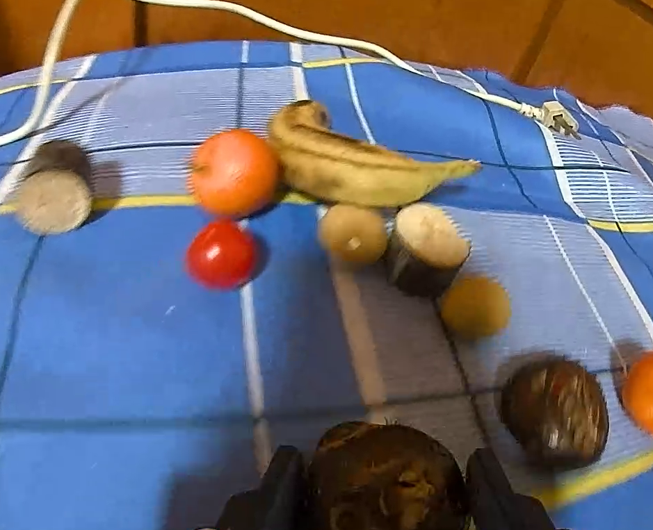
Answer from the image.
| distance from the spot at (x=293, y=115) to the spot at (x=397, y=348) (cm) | 12.7 |
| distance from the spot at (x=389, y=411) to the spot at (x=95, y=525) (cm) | 10.3 |
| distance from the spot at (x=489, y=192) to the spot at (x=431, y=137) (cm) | 5.6 |
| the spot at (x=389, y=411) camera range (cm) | 13.7 |
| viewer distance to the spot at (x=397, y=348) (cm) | 15.6 |
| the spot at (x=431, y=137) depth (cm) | 27.0 |
